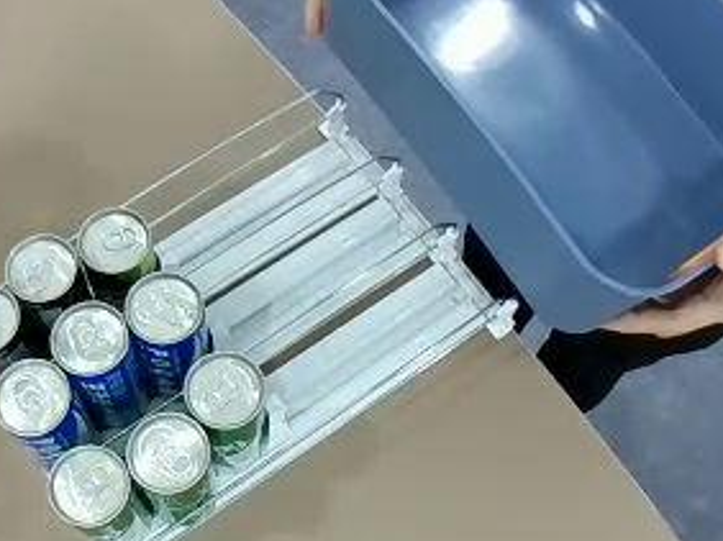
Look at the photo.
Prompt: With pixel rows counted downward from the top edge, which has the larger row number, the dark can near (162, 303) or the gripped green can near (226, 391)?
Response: the gripped green can

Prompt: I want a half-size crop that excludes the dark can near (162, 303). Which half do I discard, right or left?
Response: left

